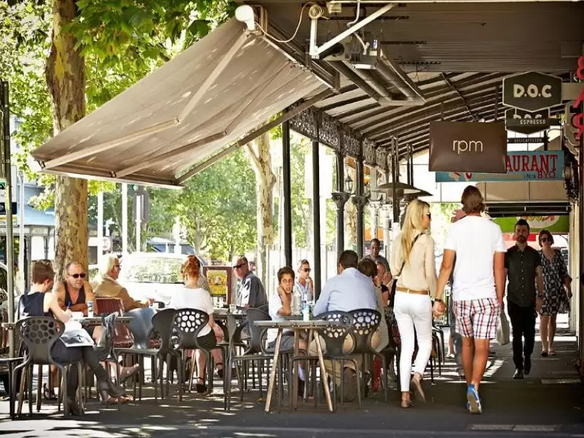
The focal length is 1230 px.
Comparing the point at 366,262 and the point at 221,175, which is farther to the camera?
the point at 221,175

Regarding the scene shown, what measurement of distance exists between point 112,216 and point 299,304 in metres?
46.5

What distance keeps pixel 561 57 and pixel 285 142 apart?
4.29 metres

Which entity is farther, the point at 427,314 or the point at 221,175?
the point at 221,175

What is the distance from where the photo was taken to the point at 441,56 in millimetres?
14572

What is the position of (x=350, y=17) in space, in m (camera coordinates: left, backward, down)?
(-0.56, -11.89, -1.95)

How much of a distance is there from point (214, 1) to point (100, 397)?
4.93 m

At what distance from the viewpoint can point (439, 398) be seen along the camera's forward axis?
12.8 meters

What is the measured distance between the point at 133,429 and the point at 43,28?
37.2 feet

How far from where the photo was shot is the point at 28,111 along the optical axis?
88.0 ft

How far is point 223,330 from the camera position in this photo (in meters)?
15.2

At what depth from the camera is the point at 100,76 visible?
21.4 m

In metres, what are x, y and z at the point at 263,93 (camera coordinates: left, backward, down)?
(0.31, -13.25, -1.36)

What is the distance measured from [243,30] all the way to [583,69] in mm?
3076

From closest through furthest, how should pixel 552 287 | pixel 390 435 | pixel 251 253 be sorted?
pixel 390 435, pixel 552 287, pixel 251 253

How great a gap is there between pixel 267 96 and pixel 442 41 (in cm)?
203

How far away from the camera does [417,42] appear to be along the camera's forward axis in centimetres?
1353

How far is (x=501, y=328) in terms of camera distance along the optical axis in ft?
43.3

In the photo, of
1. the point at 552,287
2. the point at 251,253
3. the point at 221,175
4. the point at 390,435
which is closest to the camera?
the point at 390,435

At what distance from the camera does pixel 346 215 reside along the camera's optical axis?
129 ft

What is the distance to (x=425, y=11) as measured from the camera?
11.6 m

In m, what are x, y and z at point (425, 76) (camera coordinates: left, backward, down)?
(-2.18, -20.03, -2.32)

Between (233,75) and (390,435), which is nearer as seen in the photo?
(390,435)
